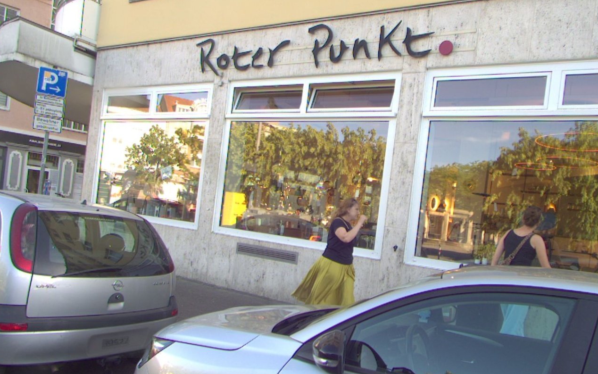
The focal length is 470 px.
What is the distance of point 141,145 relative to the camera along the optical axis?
1137cm

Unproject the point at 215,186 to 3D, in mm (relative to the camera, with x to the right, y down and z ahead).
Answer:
(-1479, -7, 8396)

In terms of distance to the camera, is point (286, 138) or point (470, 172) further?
point (286, 138)

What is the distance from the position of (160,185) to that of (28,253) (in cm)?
657

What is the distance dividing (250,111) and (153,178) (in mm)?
4582

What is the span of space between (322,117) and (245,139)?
2.05 meters

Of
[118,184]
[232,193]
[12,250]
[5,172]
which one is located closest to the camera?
[12,250]

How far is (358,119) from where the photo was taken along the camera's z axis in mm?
6983

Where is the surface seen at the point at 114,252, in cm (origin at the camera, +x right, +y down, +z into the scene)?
(-156, 54, 399)

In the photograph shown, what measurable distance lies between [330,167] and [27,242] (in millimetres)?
15756

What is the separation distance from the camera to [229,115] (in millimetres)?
8361

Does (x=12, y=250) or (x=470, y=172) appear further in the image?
(x=470, y=172)

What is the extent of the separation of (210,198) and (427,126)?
401cm

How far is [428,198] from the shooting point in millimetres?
6593

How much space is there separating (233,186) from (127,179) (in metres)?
3.72

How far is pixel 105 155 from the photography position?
10512mm

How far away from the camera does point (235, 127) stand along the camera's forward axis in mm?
8546

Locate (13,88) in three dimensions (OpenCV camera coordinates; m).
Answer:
(-7.13, -2.35, 12.31)

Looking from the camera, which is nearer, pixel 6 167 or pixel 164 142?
pixel 164 142

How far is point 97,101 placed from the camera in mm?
10522

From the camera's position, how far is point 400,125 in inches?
257

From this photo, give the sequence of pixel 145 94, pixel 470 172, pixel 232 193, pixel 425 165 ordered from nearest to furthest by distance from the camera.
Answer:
pixel 425 165 < pixel 232 193 < pixel 145 94 < pixel 470 172

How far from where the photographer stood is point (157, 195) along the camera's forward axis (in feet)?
30.5
